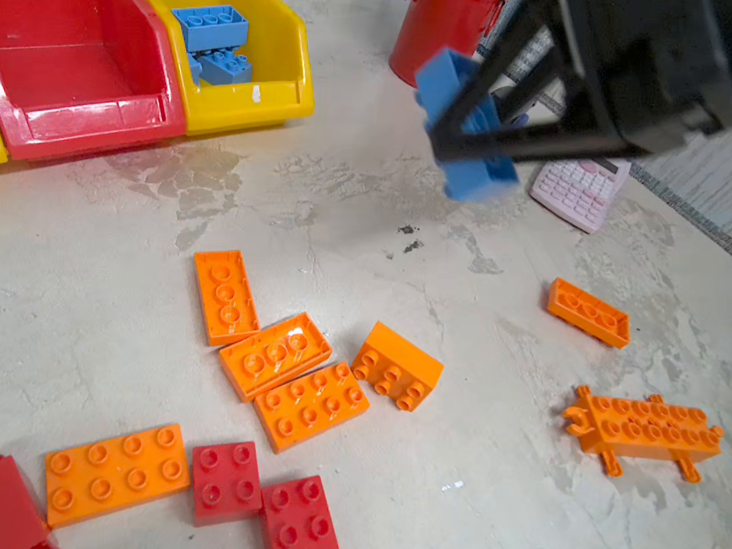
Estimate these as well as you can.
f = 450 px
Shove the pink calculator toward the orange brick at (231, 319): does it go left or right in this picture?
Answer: left
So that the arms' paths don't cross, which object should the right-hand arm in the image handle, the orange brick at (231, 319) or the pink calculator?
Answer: the pink calculator
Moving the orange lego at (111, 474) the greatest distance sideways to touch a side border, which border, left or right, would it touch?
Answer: right
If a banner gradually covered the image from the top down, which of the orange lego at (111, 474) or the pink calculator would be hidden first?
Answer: the pink calculator
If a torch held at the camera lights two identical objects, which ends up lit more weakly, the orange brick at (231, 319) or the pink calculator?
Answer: the pink calculator
